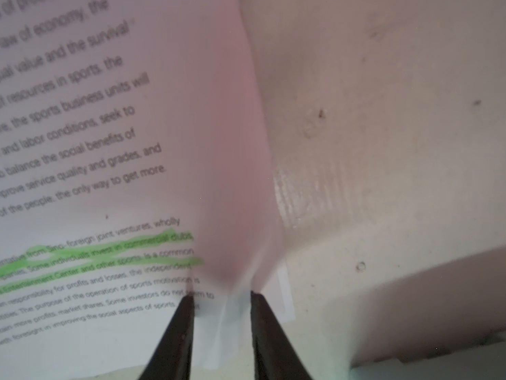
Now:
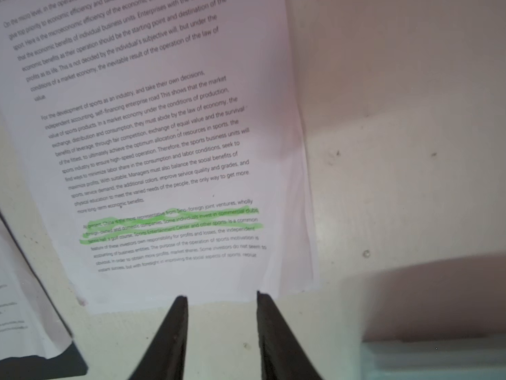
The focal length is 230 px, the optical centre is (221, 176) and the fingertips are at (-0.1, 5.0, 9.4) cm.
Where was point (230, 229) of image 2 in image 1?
[151, 268]
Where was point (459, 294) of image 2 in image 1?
[473, 295]
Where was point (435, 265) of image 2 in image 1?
[451, 266]
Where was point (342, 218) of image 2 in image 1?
[327, 223]
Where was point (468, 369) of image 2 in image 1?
out of view
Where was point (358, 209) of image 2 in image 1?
[353, 206]
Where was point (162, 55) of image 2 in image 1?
out of view
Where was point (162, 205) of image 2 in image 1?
[15, 243]
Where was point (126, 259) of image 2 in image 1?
out of view
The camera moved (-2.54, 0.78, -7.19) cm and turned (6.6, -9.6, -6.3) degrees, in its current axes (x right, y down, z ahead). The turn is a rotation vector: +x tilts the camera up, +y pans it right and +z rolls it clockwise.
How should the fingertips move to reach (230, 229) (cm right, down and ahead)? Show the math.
In image 1: (151, 268)
Lens distortion: small
Corrected for the turn = (151, 268) rotated by (-6.6, 9.6, 6.3) degrees = (178, 289)
Disparity in y = 289 - 229 = 60 px
Pixels from centre = 289 - 176 = 113 px
Depth = (focal length * move down - pixels from centre * move ahead) / disparity = (230 * 0.78 - 113 * (-7.19)) / 60 = (179.4 - (-812.47)) / 60 = 991.87 / 60 = 16.5 cm
Right of the camera: about 0.7 cm
Down from the camera: about 3.6 cm
Offset = (right, down, depth) - fingertips = (0.7, 3.6, 16.5) - (-0.1, 5.0, 9.4) = (0.8, -1.4, 7.1) cm
Between the fingers? no
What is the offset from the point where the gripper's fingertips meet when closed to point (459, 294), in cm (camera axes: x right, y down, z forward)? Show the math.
In image 1: (473, 295)
Lens distortion: small
Corrected for the turn = (473, 295) rotated by (-6.6, 9.6, 6.3) degrees = (587, 408)
Disparity in x = 587 - 459 = 128 px
Pixels from centre = 587 - 221 = 366 px
Depth = (focal length * move right - pixels from centre * move ahead) / disparity = (230 * (-2.54) - 366 * (-7.19)) / 128 = (-584.2 - (-2631.54)) / 128 = 2047.34 / 128 = 16.0 cm
Right of the camera: about 16.6 cm
Down from the camera: about 7.7 cm
Offset = (right, down, depth) - fingertips = (16.6, 7.7, 16.0) - (-0.1, 5.0, 9.4) = (16.7, 2.7, 6.6) cm
Between the fingers? no
